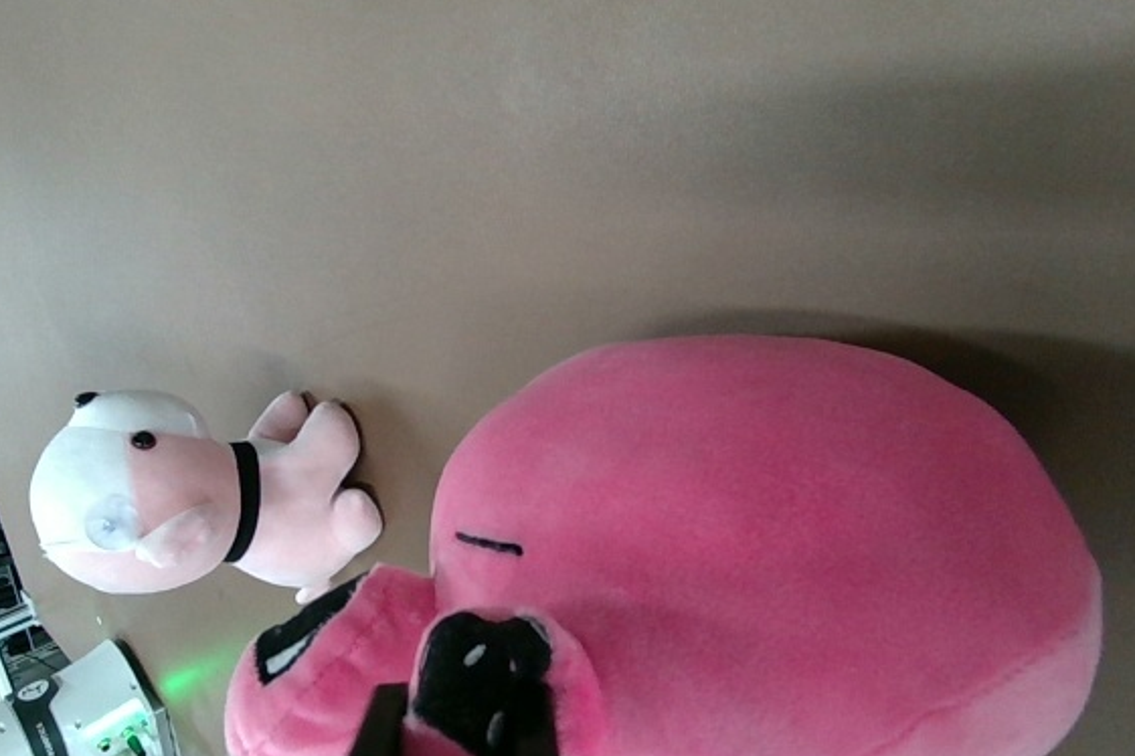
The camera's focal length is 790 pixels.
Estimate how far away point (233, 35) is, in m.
0.443
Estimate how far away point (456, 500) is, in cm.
22.3
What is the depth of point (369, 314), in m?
0.437
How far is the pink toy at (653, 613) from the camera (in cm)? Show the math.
True size ≈ 20.3 cm
Edges: (231, 689), (1081, 538)
Size in the image = √((1081 - 231)² + (689 - 538)²) = 863 px
Distance from the camera = focal length × true size / size in the image = 790 × 20.3 / 863 = 18.6 cm
